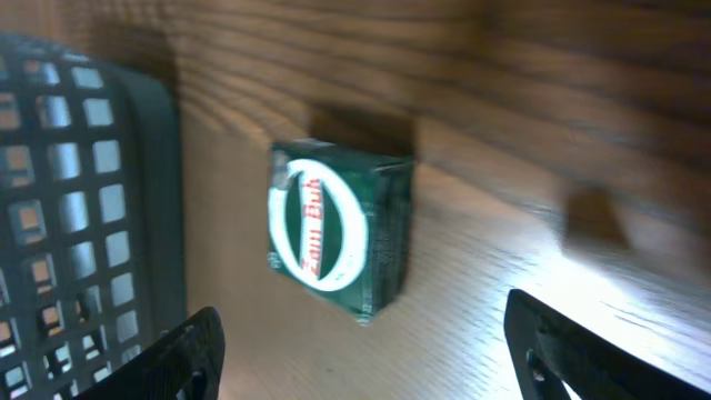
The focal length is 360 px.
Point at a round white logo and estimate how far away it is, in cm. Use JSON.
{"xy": [319, 177], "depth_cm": 14.1}
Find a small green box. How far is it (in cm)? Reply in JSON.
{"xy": [339, 190], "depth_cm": 13.5}
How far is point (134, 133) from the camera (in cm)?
24.7
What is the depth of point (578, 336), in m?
0.070
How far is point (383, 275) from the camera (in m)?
0.141
